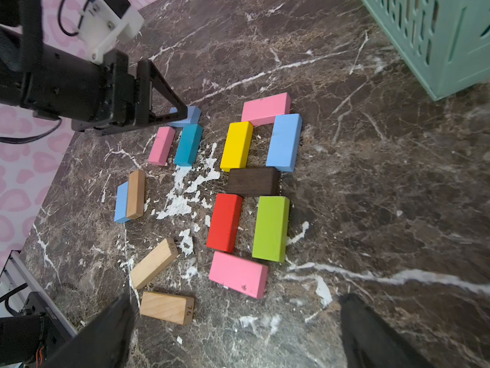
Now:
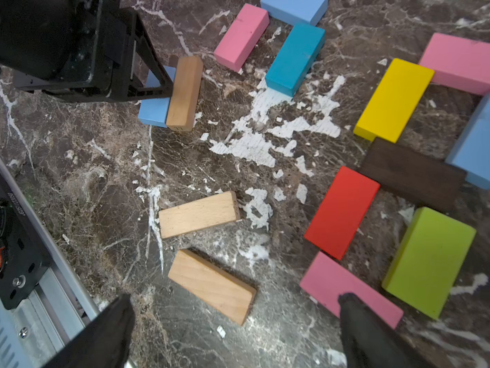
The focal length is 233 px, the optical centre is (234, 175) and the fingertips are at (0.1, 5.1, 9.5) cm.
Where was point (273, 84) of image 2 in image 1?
[179, 164]
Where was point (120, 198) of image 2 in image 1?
[111, 276]
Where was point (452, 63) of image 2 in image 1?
[255, 113]
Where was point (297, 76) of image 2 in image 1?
[188, 154]
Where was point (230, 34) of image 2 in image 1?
[154, 147]
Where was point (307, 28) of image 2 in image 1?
[189, 126]
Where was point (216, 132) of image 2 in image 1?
[158, 206]
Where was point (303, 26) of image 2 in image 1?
[187, 126]
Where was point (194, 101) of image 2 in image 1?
[141, 194]
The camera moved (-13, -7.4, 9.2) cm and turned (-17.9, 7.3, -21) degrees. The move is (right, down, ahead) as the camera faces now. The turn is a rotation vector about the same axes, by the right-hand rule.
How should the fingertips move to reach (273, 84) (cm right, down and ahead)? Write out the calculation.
Same point in image 1: (179, 164)
Lens distortion: small
Without the rotation = (179, 164) rotated by (17.9, -7.3, 21) degrees = (164, 59)
Shift in x = 164 - 273 = -109 px
Pixels from centre = 164 - 234 = -70 px
Depth = (focal length · move right - pixels from centre · move ahead) / shift = (233 · (-13) - (-70) · 9.2) / (-109) = (-3029 - (-644)) / (-109) = -2385 / (-109) = 21.9 cm
Right of the camera ≈ 3.6 cm
Down from the camera ≈ -7.9 cm
Offset = (right, down, depth) - fingertips = (3.6, -7.9, 21.9) - (0.1, 5.1, 9.5) = (3.5, -13.0, 12.4) cm
If I closed now, would that point be between the fingertips? no
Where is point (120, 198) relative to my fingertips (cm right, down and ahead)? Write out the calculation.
Same point in image 1: (111, 276)
Lens distortion: small
Without the rotation = (111, 276) rotated by (17.9, -7.3, 21) degrees = (62, 148)
Shift in x = 62 - 120 = -58 px
Pixels from centre = 62 - 234 = -172 px
Depth = (focal length · move right - pixels from centre · move ahead) / shift = (233 · (-13) - (-172) · 9.2) / (-58) = (-3029 - (-1582.4)) / (-58) = -1446.6 / (-58) = 24.9 cm
Right of the camera ≈ -12.3 cm
Down from the camera ≈ 2.3 cm
Offset = (right, down, depth) - fingertips = (-12.3, 2.3, 24.9) - (0.1, 5.1, 9.5) = (-12.4, -2.8, 15.4) cm
If I closed now, would that point be between the fingertips? no
